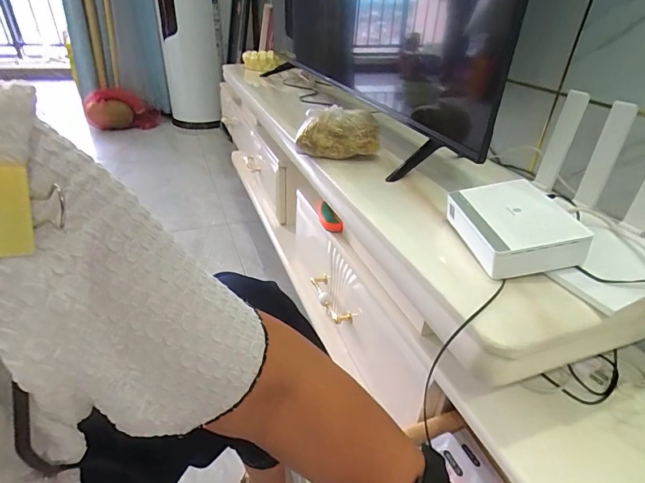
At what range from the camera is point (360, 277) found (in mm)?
674

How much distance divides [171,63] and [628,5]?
245.3cm

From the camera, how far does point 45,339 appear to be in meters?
0.146

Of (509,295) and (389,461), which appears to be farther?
(509,295)

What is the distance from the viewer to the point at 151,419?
216mm

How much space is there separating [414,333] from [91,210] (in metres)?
0.466

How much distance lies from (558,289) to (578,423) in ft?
0.553

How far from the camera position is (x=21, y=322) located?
0.140m

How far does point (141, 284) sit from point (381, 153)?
611 millimetres

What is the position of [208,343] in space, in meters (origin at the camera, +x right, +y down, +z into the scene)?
(-0.065, 0.058, 0.221)

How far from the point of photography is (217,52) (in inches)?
85.19

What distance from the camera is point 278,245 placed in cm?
127.9

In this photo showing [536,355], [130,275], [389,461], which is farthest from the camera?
[536,355]

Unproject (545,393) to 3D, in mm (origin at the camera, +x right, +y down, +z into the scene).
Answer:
(274, 187, 475)

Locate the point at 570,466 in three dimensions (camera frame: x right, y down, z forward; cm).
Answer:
(25.7, 23.4, 40.0)

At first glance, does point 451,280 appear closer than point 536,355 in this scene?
No

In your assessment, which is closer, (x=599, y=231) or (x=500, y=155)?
(x=599, y=231)

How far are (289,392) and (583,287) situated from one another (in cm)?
33.6

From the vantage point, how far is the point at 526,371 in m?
0.378

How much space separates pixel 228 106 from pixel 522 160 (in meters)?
1.460

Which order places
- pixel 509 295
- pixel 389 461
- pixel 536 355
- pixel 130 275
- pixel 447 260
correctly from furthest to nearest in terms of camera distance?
pixel 447 260 → pixel 509 295 → pixel 536 355 → pixel 389 461 → pixel 130 275

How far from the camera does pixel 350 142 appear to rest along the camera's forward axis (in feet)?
2.270

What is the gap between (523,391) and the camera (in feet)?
1.565
